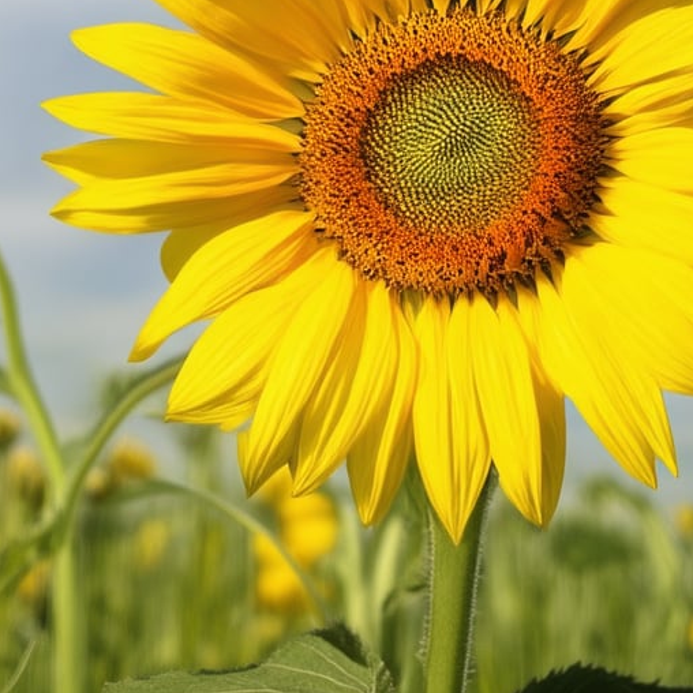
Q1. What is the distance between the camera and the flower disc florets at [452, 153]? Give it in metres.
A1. 0.632

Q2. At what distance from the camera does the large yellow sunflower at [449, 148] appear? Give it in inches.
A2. 24.9

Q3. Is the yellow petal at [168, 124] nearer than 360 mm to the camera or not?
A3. No.

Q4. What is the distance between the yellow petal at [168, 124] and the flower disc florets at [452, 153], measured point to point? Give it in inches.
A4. 3.1

